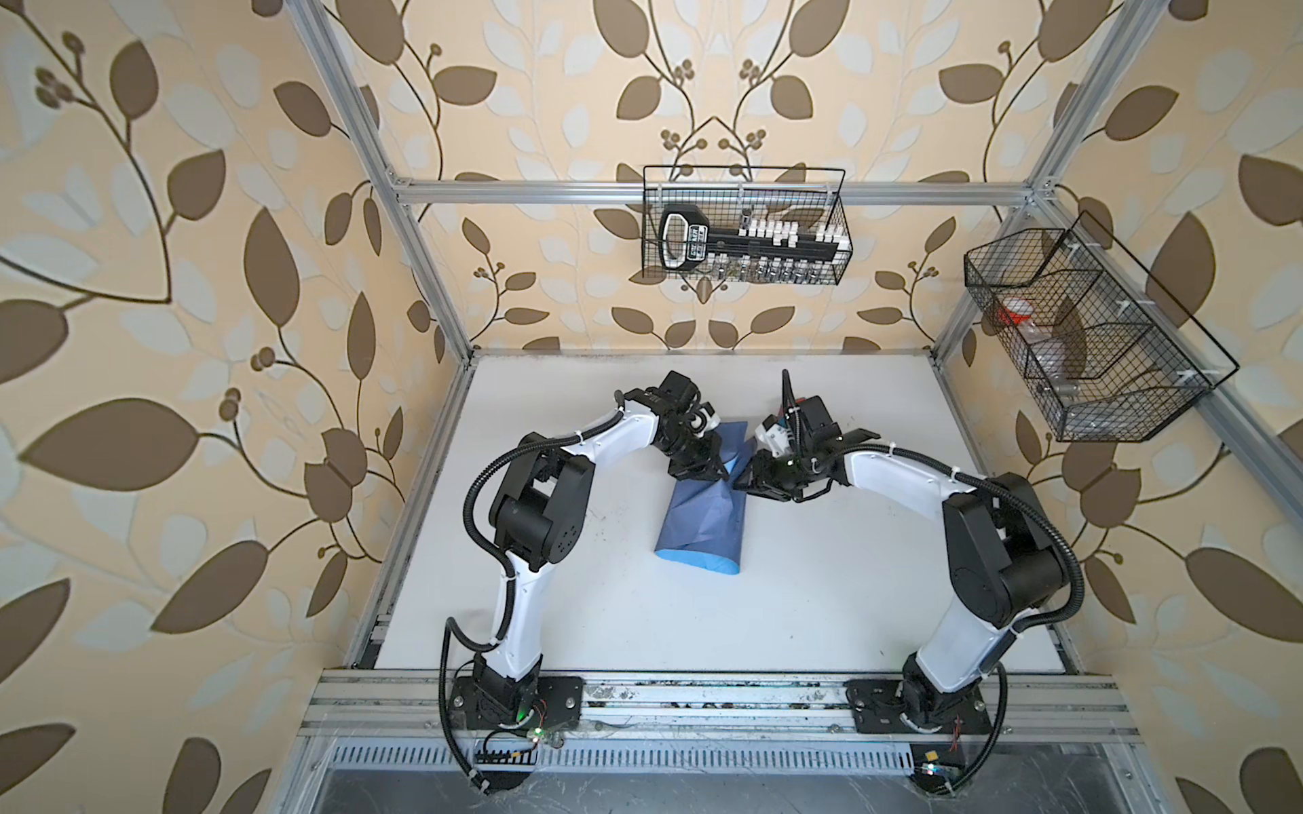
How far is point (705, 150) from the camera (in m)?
0.889
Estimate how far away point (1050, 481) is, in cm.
91.3
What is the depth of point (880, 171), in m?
0.914
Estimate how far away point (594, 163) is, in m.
0.917
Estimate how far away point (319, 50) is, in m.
0.754
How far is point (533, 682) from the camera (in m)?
0.672
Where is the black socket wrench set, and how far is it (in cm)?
(760, 250), 84.7 cm
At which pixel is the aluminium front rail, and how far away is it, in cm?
(345, 705), 76.4 cm
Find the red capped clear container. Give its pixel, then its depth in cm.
(1015, 310), 82.1 cm
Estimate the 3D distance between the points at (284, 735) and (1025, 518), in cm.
101.3
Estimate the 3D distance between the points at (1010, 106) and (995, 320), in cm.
35.9
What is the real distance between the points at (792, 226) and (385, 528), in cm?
92.8
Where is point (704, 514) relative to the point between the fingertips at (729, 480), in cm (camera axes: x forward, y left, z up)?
-5.6, 5.0, -5.0
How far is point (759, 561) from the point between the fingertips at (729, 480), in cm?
15.3
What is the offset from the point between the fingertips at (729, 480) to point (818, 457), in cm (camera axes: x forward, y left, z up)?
-21.7, -10.0, 6.6
